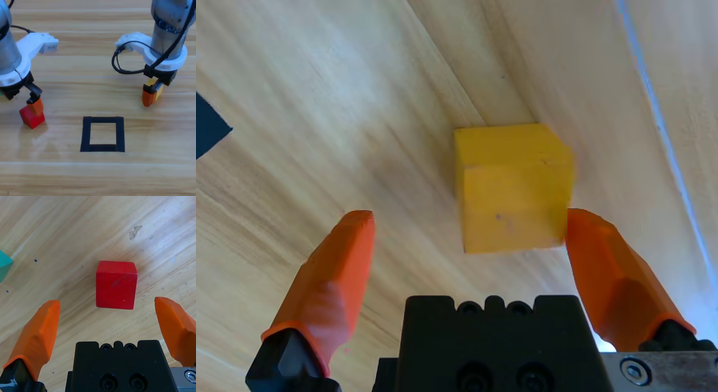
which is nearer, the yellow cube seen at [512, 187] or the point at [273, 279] yellow cube seen at [512, 187]
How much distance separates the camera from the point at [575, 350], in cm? 6.9
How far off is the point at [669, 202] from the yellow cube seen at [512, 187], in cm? 11.0
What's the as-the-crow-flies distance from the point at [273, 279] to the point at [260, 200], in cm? 5.0
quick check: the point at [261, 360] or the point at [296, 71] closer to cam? point at [261, 360]
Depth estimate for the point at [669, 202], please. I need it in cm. 18.0
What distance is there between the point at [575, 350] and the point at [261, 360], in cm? 6.9
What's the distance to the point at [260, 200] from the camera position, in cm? 15.7
